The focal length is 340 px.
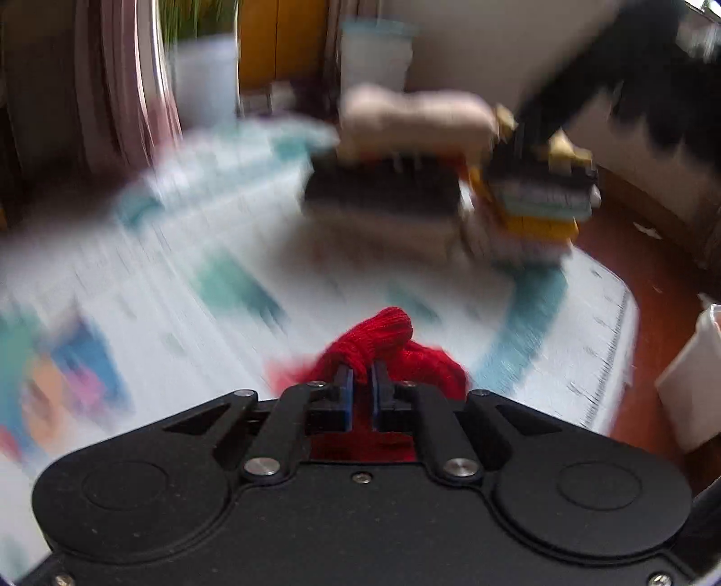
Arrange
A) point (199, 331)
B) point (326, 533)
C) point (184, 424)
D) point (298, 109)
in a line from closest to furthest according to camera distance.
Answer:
point (326, 533) → point (184, 424) → point (199, 331) → point (298, 109)

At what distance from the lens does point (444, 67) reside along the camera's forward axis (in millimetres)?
1330

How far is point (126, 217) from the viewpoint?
0.666m

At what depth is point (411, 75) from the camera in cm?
146.2

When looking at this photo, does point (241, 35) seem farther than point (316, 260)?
Yes

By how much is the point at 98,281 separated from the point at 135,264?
0.088 m

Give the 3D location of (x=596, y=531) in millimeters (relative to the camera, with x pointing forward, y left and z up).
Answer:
(35, -39, -41)

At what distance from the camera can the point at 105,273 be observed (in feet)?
1.710

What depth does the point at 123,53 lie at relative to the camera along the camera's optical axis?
0.456 m

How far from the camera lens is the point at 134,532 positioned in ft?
0.113

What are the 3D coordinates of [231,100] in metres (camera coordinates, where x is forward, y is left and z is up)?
(1.155, 0.538, 0.781)

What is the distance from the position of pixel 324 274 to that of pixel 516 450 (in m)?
0.523

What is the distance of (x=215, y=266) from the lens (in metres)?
0.564

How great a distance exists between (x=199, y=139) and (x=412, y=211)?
949 millimetres

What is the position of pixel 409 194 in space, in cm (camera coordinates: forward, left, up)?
(56.8, -8.2, 16.6)

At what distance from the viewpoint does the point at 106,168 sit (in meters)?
0.738

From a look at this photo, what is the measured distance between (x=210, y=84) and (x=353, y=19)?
0.899 meters

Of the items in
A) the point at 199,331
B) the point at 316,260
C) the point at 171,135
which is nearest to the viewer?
the point at 199,331

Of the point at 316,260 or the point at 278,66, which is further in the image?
the point at 278,66

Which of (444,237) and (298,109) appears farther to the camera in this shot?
(298,109)

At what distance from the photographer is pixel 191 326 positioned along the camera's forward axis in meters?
0.460

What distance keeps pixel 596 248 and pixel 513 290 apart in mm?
389

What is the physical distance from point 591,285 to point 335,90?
55.73 inches
